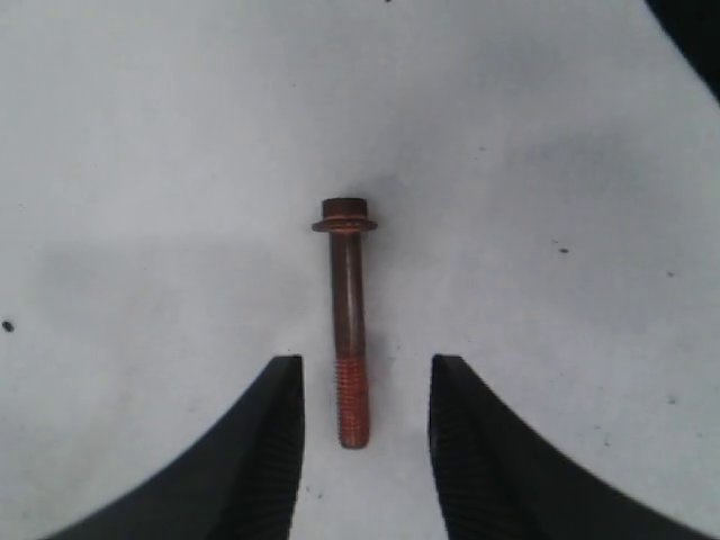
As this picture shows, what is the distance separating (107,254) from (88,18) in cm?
8.5

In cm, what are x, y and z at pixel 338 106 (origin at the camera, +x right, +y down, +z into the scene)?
(-0.7, -4.5, 17.8)

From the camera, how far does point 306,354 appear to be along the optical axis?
0.558 feet

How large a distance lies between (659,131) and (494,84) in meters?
0.049

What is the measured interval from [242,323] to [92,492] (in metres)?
0.071

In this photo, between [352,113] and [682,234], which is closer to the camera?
[682,234]

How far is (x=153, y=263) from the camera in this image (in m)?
0.182

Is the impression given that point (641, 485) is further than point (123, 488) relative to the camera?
No

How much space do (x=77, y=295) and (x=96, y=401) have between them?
3.5cm

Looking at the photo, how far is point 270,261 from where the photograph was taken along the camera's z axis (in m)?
0.176

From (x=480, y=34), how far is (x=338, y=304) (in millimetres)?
94

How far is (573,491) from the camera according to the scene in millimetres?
69

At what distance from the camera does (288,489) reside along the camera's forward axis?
10.2cm

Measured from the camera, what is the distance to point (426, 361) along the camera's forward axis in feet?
0.538

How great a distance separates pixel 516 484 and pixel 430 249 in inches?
3.98

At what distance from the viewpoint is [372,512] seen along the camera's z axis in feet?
0.528

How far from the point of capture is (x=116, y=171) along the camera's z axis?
7.43 inches

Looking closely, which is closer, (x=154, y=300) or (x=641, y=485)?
(x=641, y=485)

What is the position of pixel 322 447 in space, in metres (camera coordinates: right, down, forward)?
(-0.011, 0.060, 0.166)

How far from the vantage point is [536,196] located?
0.165 metres

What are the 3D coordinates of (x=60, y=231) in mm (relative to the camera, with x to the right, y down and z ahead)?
(-102, -5, 190)
